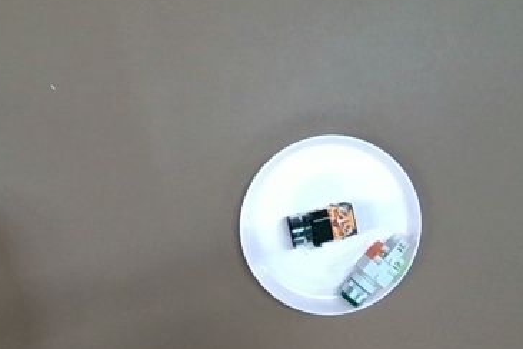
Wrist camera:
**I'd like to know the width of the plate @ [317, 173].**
18.6 centimeters

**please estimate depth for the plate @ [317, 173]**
57.0 centimeters

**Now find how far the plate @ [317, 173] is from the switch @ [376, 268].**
11.3 centimeters

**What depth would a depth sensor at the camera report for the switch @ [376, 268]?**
55.4 centimeters

